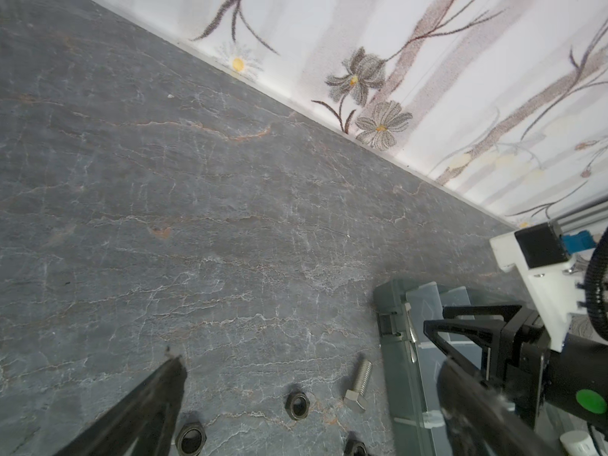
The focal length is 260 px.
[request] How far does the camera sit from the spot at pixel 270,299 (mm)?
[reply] It's roughly 285 mm from the lens.
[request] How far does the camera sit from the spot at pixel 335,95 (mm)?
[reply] It's roughly 453 mm from the lens.
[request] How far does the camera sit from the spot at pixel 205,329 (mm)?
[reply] It's roughly 245 mm from the lens.
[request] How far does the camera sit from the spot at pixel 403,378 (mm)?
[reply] It's roughly 291 mm from the lens.
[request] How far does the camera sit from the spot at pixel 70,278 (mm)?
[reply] It's roughly 215 mm from the lens.
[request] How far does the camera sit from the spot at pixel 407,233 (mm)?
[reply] It's roughly 440 mm from the lens.
